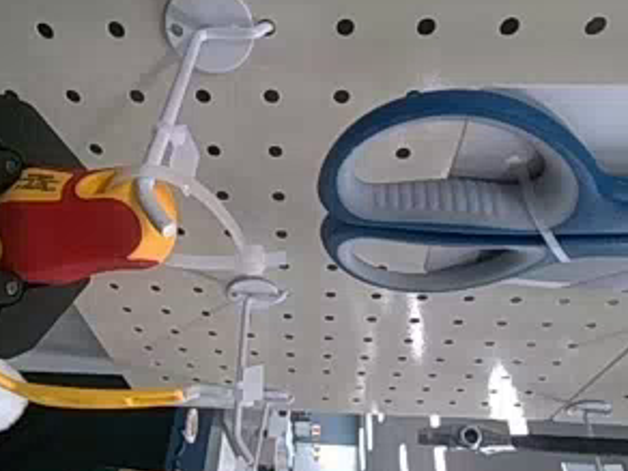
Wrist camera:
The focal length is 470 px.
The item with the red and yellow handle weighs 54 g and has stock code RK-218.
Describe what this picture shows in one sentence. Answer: Scissors with blue and grey handles, a red-and-yellow tool handle and a yellow-handled item hang by a pale pegboard fitted with hooks.
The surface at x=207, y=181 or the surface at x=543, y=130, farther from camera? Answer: surface at x=207, y=181
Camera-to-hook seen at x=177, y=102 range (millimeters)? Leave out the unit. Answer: 138
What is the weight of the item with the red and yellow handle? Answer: 54 g
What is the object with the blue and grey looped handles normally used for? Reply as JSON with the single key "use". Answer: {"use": "cutting"}
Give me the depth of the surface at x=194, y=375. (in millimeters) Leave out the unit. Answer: 405
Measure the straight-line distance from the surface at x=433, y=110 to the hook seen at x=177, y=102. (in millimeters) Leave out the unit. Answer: 80
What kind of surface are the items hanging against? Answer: A pale pegboard with dark holes
